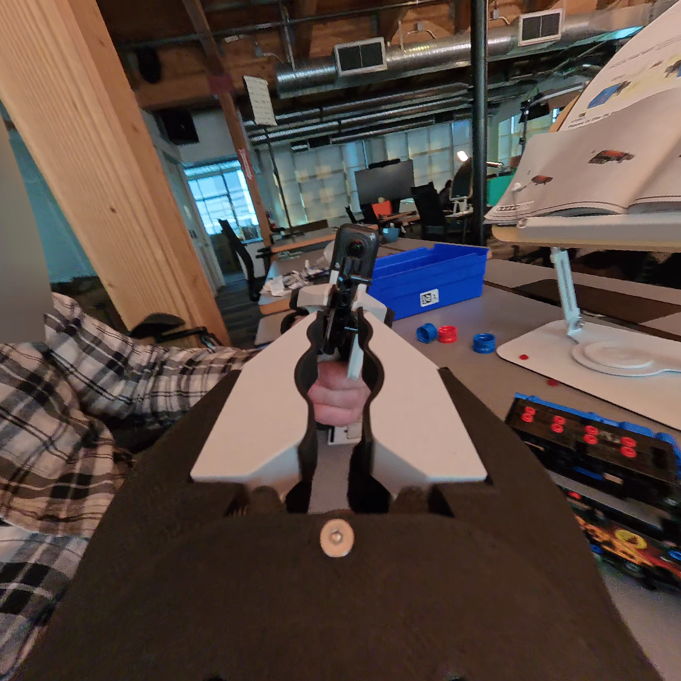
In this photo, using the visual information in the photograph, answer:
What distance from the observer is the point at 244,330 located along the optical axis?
315.7 centimetres

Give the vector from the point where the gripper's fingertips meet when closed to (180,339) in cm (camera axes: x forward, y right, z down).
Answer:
(53.2, -38.3, 1.4)

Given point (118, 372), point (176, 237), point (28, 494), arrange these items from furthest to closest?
point (176, 237), point (118, 372), point (28, 494)

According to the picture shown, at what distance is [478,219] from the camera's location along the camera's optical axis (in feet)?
3.640

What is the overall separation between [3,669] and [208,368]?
276mm

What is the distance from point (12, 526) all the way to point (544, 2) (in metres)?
6.831

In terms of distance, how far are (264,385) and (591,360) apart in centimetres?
42.7

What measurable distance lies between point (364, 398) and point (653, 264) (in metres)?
2.287

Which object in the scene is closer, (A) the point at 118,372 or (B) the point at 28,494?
(B) the point at 28,494

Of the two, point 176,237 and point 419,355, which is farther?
point 176,237

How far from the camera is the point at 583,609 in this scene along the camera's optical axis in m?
0.045

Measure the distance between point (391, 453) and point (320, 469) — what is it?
257 millimetres

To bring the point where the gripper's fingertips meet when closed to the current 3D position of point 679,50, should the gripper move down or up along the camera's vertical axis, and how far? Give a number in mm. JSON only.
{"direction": "up", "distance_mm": 293}

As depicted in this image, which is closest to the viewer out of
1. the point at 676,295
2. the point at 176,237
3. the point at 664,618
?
the point at 664,618

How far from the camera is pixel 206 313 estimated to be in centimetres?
76.6

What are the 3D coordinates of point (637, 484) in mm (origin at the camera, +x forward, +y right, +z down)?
(168, 175, 85)

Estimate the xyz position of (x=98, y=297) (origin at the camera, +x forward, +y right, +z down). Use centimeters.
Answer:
(252.1, -213.9, -38.3)

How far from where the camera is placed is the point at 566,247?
0.327 meters

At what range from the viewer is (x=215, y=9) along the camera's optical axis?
11.145ft

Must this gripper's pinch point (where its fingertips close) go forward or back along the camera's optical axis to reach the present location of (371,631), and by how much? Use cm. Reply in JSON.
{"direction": "back", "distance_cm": 11.3}

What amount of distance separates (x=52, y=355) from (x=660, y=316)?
795 millimetres

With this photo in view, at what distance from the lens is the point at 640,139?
0.892 ft

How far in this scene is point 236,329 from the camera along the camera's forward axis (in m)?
3.264

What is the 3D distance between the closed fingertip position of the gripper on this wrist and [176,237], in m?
0.723

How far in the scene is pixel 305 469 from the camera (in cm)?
7.5

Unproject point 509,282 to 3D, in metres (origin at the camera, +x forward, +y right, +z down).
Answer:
(0.687, 0.405, -0.139)
